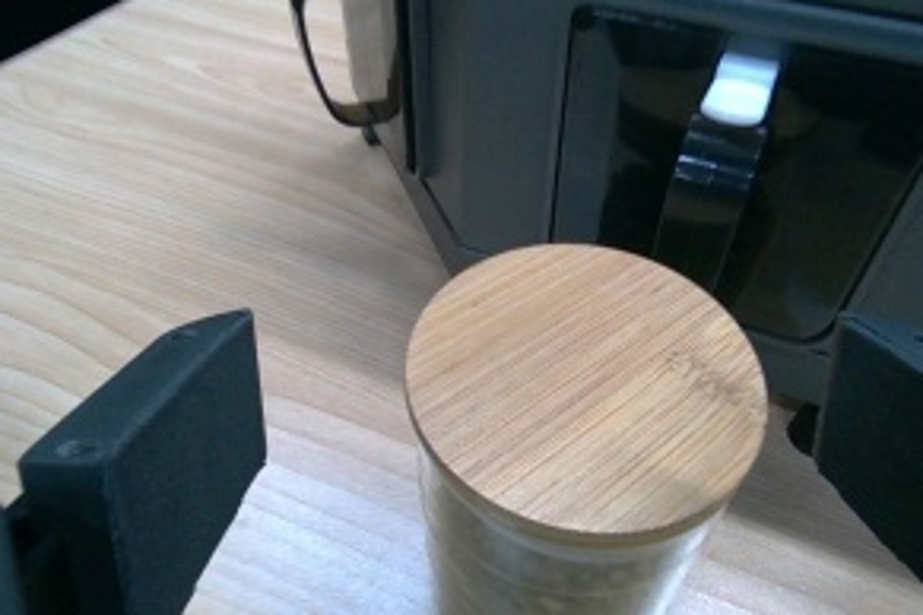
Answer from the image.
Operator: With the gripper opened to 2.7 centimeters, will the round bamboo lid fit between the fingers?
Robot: No.
